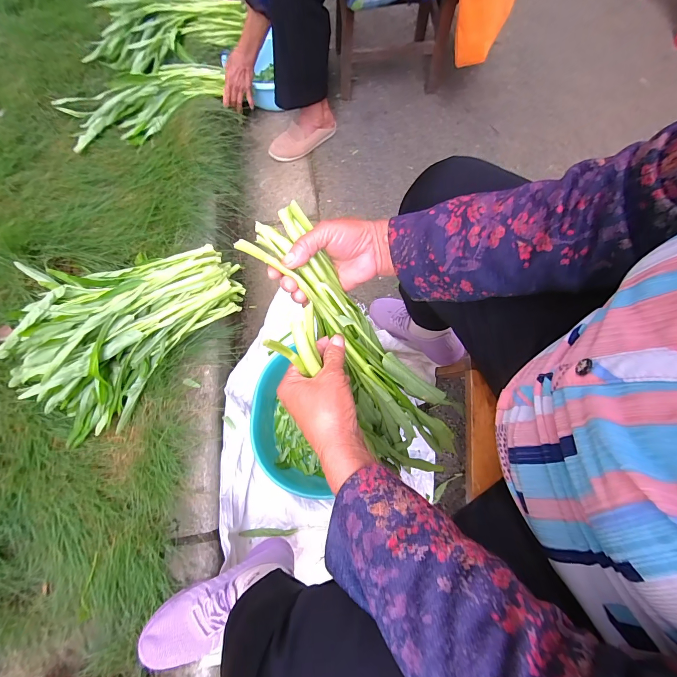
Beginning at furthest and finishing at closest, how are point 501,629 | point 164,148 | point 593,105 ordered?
point 593,105
point 164,148
point 501,629

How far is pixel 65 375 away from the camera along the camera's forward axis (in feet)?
1.829

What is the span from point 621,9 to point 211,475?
204.1cm

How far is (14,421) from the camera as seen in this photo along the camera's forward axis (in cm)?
64.2

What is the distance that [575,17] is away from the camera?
121.0 cm

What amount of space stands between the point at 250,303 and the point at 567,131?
3.673 ft

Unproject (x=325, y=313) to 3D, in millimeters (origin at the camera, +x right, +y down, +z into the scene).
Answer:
(-14, -27, 344)

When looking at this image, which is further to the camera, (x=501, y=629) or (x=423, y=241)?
(x=423, y=241)

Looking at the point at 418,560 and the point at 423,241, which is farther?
the point at 423,241

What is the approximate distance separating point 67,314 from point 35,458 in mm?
289

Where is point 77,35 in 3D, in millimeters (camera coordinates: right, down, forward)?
(-890, -1036, 1099)

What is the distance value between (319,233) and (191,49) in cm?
108.0

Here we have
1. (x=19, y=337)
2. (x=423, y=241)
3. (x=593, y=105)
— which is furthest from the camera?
(x=593, y=105)

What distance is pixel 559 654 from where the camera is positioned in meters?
0.172

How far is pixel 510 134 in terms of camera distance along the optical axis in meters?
1.006

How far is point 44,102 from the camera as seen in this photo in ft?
3.164

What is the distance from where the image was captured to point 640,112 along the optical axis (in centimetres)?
105.8

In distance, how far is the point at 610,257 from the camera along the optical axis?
0.264 meters

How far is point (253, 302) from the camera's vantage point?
0.862 meters

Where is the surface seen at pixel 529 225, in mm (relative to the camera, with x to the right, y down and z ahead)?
(167, -98, 281)

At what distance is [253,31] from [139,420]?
0.972 metres

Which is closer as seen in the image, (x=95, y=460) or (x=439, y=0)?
(x=95, y=460)

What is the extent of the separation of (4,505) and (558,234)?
0.935m
